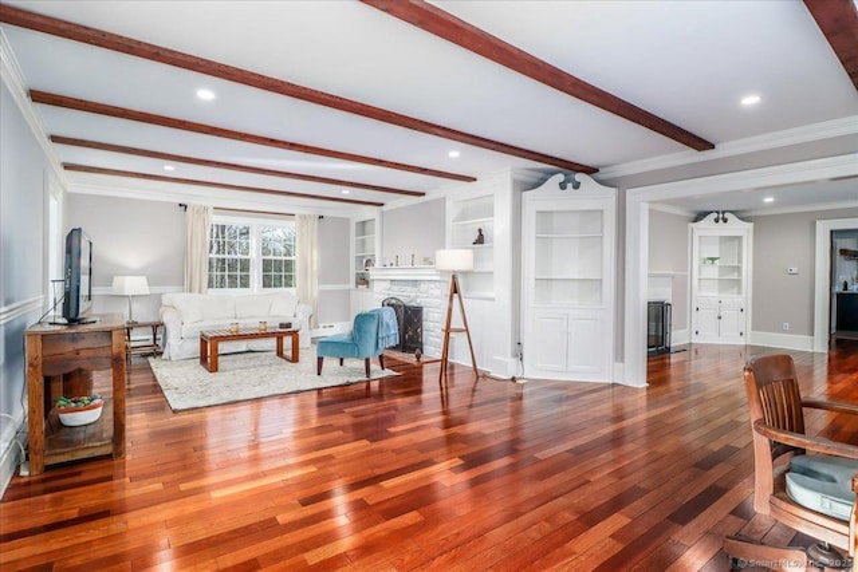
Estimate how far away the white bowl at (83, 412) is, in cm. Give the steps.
Endpoints: (58, 419), (102, 409)
Physical size ≈ 31.6 cm
Size in pixels = √((102 − 58)² + (419 − 409)²) = 45 px
Focal length ≈ 450 px
Depth = focal length × physical size / size in pixels = 450 × 31.6 / 45 = 316.0 cm
